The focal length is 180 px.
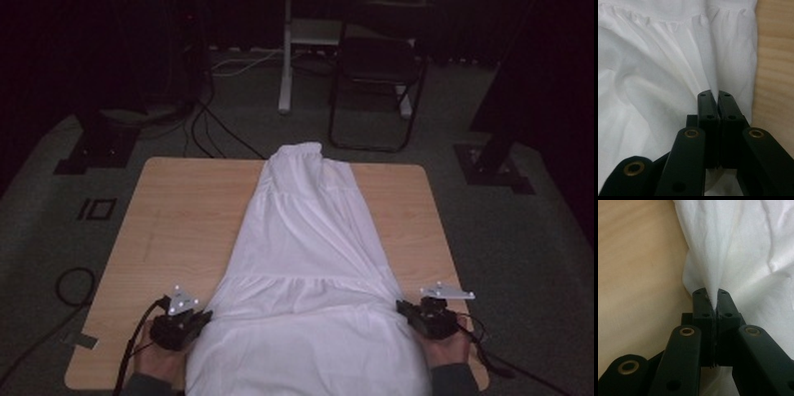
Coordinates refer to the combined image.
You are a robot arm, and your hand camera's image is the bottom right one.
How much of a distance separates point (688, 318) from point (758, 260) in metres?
0.079

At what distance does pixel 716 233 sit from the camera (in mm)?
128

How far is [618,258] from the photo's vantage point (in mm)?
126

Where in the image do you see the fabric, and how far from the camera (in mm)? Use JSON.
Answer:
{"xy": [732, 253], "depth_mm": 132}

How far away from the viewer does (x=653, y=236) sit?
139 mm

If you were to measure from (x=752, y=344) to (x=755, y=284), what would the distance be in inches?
2.73

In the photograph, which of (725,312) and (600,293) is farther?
(600,293)

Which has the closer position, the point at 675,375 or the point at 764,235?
the point at 675,375

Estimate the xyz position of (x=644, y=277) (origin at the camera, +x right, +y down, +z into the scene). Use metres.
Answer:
(-0.037, -0.015, 0.127)

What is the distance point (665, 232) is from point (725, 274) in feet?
0.201

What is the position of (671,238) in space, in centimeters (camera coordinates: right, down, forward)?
(-1.9, -4.6, 13.8)

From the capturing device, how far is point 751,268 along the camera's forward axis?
130mm

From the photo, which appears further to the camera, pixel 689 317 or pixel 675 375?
pixel 689 317

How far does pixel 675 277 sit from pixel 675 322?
0.032m

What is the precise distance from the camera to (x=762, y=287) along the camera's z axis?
0.408 feet

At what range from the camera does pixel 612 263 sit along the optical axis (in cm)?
12.4

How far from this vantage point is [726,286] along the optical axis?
118mm

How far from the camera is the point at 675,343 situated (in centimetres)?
6.6
